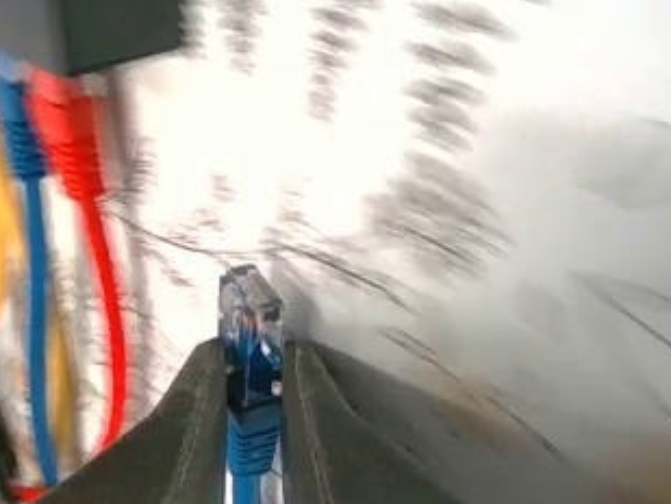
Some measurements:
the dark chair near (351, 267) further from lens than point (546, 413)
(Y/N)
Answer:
Dark chair not visible
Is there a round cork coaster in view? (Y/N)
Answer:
N
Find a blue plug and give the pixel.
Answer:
(252, 309)
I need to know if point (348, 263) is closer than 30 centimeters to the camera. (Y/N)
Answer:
Y
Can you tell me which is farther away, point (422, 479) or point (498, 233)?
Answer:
point (498, 233)
